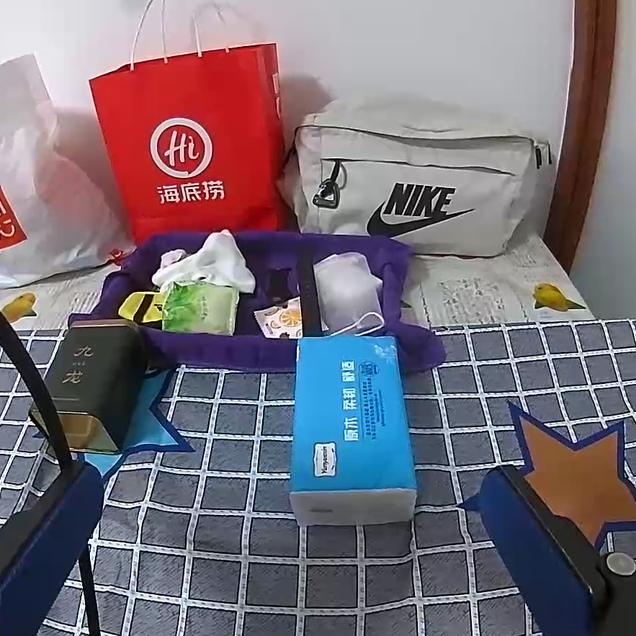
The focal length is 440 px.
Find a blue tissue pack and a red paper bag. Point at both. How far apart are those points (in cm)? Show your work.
Blue tissue pack: at (351, 425), depth ≈ 31.8 cm
Red paper bag: at (189, 144), depth ≈ 52.1 cm
Gap in the image plane ≈ 35.8 cm
Depth gap = 52.1 - 31.8 = 20.3 cm
Distance = √(gap in the image plane² + depth gap²) = √(35.8² + 20.3²) = 41.2 cm
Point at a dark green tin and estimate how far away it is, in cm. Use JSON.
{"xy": [88, 386], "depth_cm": 36.0}
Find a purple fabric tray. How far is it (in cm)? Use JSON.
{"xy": [124, 280], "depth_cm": 52.6}
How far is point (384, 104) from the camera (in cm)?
53.8
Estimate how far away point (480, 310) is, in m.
0.495
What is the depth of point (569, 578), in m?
0.062
